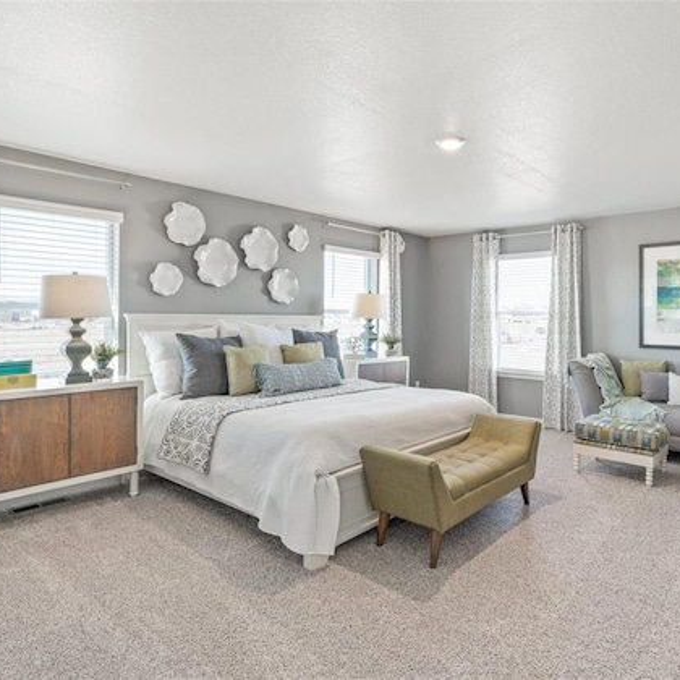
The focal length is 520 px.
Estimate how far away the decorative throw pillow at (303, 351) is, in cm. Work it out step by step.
Edge pixels: (281, 354), (324, 351)
Actual span ≈ 36.2 cm
Apparent span = √((324 − 281)² + (354 − 351)²) = 43 px
Depth = focal length × actual span / apparent span = 520 × 36.2 / 43 = 437.8 cm
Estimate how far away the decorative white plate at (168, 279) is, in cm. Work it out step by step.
Edge pixels: (148, 279), (183, 279)
Actual span ≈ 29.2 cm
Apparent span = 183 − 148 = 35 px
Depth = focal length × actual span / apparent span = 520 × 29.2 / 35 = 433.8 cm
